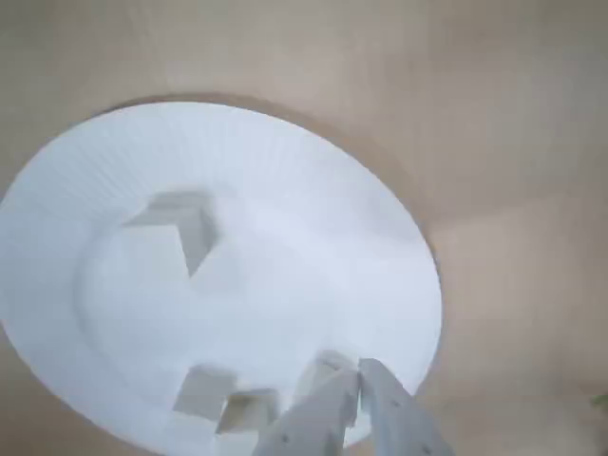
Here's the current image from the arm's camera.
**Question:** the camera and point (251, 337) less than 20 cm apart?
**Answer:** Yes

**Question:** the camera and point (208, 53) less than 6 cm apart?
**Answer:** No

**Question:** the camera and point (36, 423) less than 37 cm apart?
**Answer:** Yes

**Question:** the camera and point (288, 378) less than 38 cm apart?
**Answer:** Yes

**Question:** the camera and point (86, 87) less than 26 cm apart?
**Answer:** Yes

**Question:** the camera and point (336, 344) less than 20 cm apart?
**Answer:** Yes

